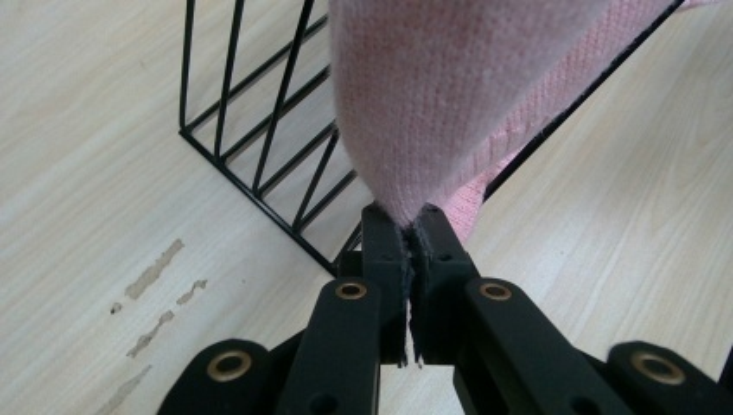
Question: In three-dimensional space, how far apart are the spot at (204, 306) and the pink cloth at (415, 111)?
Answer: 0.18 meters

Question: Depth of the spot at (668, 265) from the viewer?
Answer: 0.24 meters

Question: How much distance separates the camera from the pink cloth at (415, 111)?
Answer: 0.08 meters

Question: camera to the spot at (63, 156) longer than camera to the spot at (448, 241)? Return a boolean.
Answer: true

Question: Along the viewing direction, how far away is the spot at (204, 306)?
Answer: 0.20 meters

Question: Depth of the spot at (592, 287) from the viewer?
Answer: 0.23 meters

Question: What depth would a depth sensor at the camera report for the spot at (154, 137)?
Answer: 0.23 meters

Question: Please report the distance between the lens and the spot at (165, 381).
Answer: 0.19 meters

